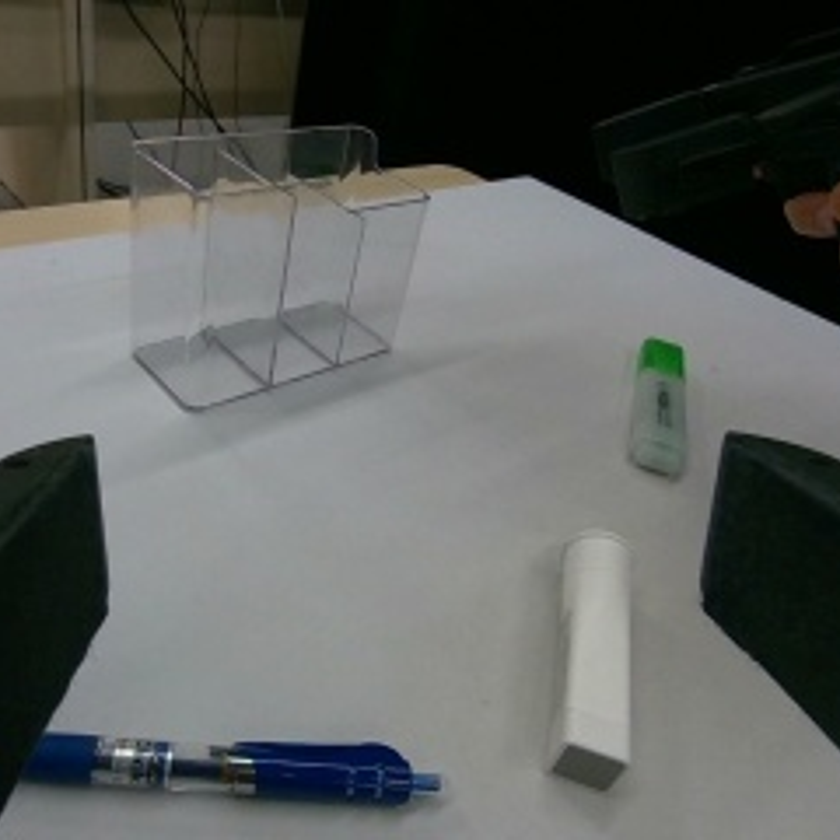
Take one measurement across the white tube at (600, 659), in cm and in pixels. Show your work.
Physical size ≈ 2.0 cm
Opposite edges: (563, 657), (626, 661)
Size in pixels = √((626 - 563)² + (661 - 657)²) = 63 px
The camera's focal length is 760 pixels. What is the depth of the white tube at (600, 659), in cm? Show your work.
Distance from the camera = focal length · physical size / size in pixels = 760 · 2.0 / 63 = 24.1 cm
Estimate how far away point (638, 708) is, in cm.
24.9
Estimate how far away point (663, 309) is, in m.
0.512
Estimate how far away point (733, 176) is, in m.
0.238
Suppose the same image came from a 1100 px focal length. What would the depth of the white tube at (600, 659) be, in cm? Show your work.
Distance from the camera = focal length · physical size / size in pixels = 1100 · 2.0 / 63 = 34.9 cm
